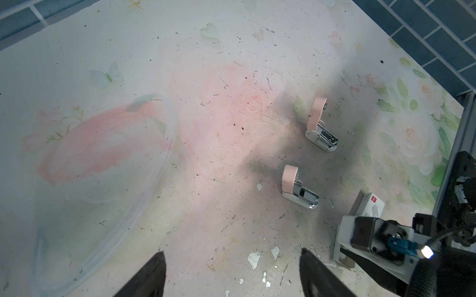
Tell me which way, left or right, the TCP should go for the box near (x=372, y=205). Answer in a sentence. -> To center on the box near (x=372, y=205), the arm must translate right.
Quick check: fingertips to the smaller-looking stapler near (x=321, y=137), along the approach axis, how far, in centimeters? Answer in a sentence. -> Counting only the direction the gripper points, the smaller-looking stapler near (x=321, y=137) is ahead of the jaw tips by 22.4 cm.
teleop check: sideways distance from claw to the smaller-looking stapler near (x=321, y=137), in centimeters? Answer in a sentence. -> The horizontal offset in the image from the tool tip to the smaller-looking stapler near (x=321, y=137) is 16.5 cm right.
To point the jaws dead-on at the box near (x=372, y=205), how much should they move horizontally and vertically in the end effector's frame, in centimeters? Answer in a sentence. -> The in-plane displacement from the gripper axis to the box near (x=372, y=205) amounts to 24.8 cm right and 10.7 cm down.
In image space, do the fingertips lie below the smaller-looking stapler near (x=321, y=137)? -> Yes.
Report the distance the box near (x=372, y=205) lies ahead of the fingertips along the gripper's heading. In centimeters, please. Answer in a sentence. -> Projected onto the approach axis, the distance from the fingertips to the box near (x=372, y=205) comes to 16.3 cm.
